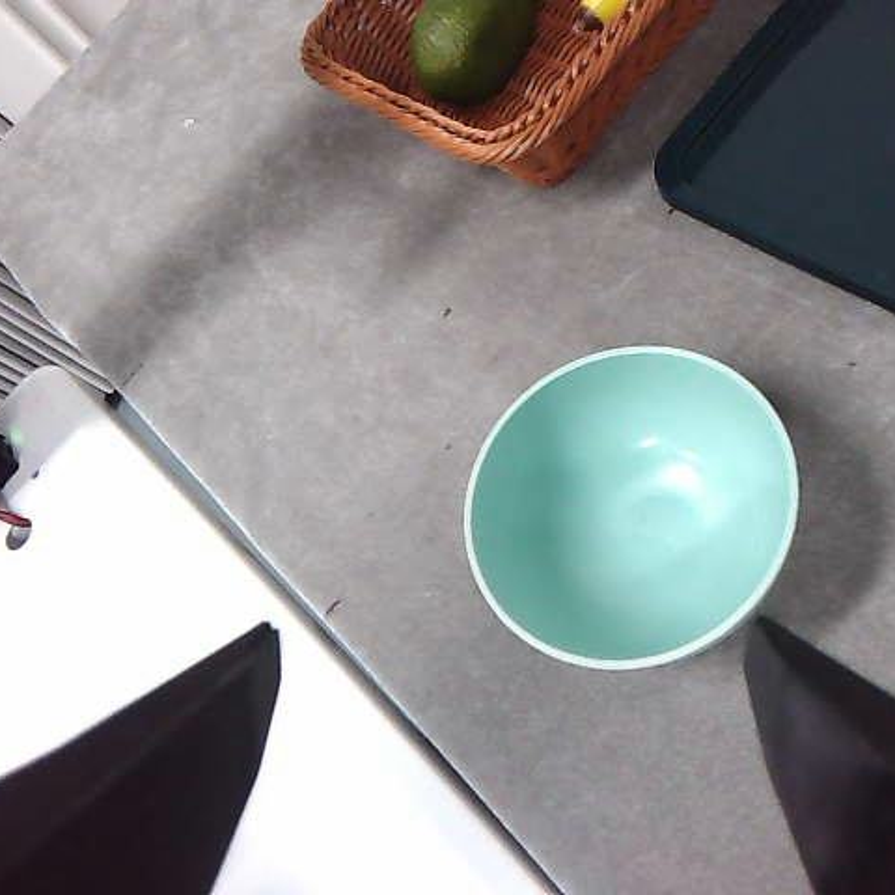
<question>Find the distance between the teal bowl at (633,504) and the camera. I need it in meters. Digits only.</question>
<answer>0.347</answer>
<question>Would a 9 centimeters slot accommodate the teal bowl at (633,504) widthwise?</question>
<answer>No.</answer>
